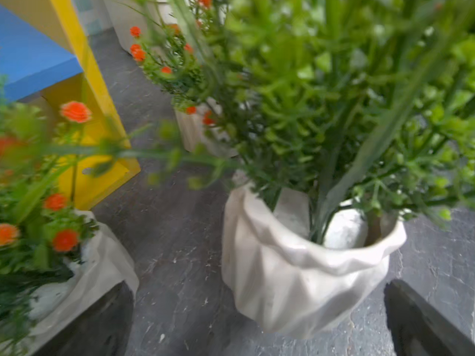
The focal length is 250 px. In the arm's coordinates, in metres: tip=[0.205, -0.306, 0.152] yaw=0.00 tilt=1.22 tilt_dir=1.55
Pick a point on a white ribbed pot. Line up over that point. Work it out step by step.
White ribbed pot: pixel (300, 285)
Going straight down, the gripper lands at: (245, 353)
Gap right in the picture ≈ 0.019 m
Gap up in the picture ≈ 0.007 m
Picture right, in the arm's axes = (cos(yaw), sin(yaw)) = (cos(0.00), sin(0.00)) = (1.000, 0.000)
Picture up, in the arm's axes = (-sin(yaw), cos(yaw)) = (0.000, 1.000)
Move = gap right × picture right + gap up × picture up = 0.019 × (1.000, 0.000) + 0.007 × (0.000, 1.000) = (0.019, 0.007) m
New position = tip + move = (0.205, -0.306) + (0.019, 0.007) = (0.224, -0.299) m
Distance to move = √(0.019² + 0.007²) = 0.02025 m
Already lined up (within 0.02 m)? 0.02025 ≥ 0.02, so no
